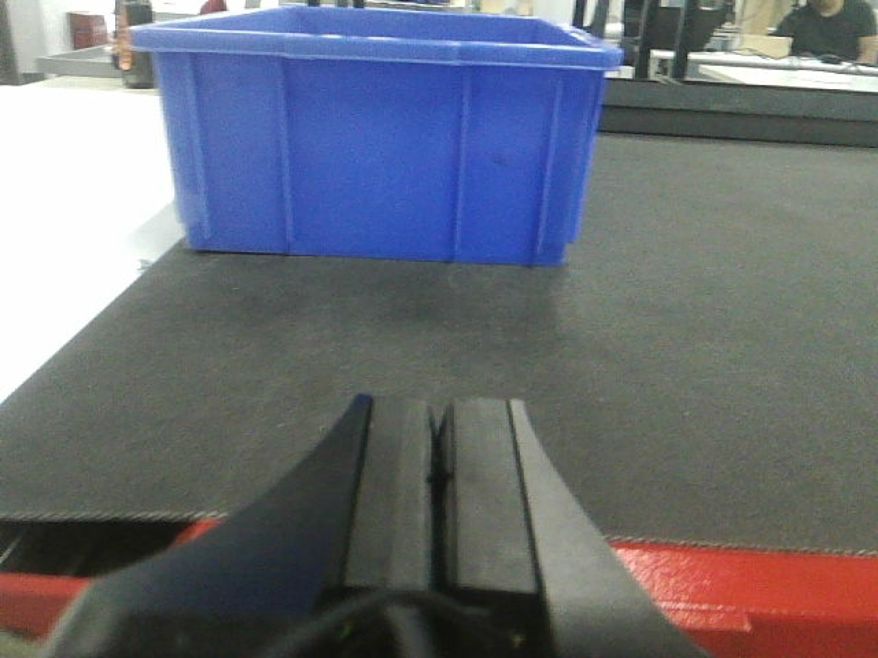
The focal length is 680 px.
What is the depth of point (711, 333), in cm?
46.6
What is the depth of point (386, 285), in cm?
51.5
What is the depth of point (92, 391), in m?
0.373
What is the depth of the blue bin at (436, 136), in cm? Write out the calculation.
Physical span ~ 32.4 cm
Edges: (166, 124), (591, 143)
Span in pixels = sqrt((591 - 166)**2 + (143 - 124)**2) = 425 px
Depth = focal length * physical span / span in pixels = 680 * 32.4 / 425 = 51.8 cm
